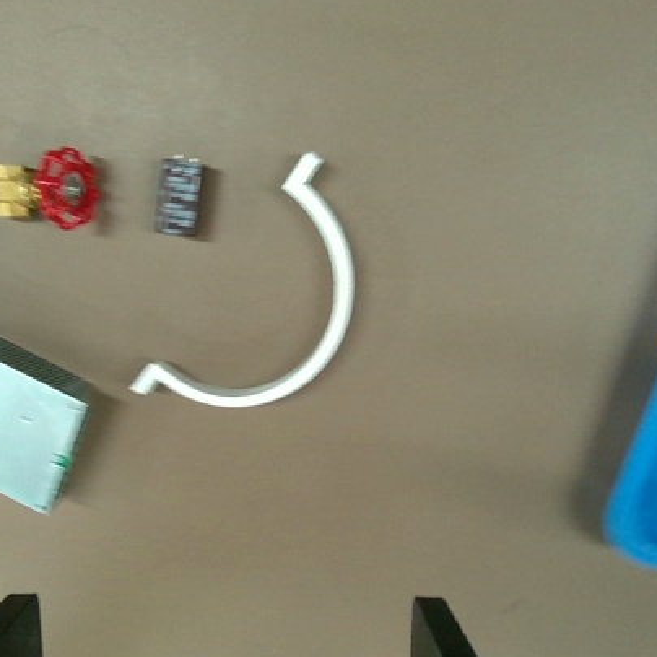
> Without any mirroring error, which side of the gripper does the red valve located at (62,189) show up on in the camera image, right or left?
Left
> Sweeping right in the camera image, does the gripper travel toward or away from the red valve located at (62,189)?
Away from
